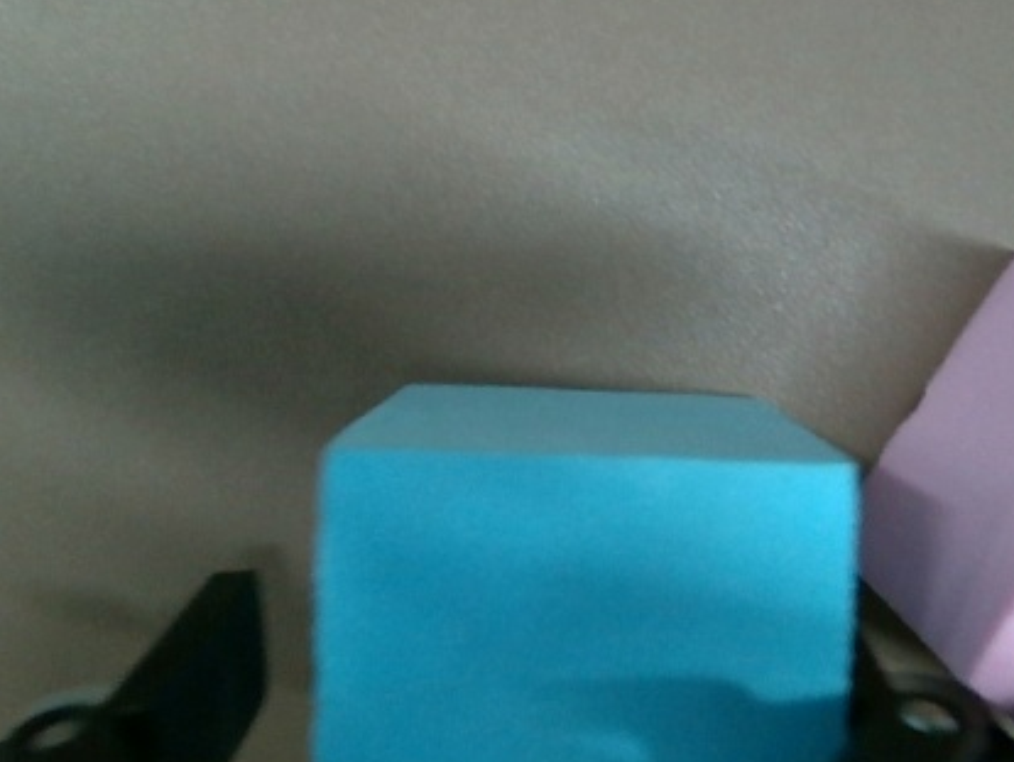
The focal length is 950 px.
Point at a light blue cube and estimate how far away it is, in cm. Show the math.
Location: (584, 608)
Edge pixels: (314, 605), (855, 613)
Span in pixels = sqrt((855 - 314)^2 + (613 - 605)^2) = 541 px
Real span ≈ 6.0 cm
Distance = focal length * real span / span in pixels = 950 * 6.0 / 541 = 10.5 cm
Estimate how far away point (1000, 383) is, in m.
0.144
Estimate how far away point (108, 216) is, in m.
0.162
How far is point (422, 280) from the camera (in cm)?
16.3
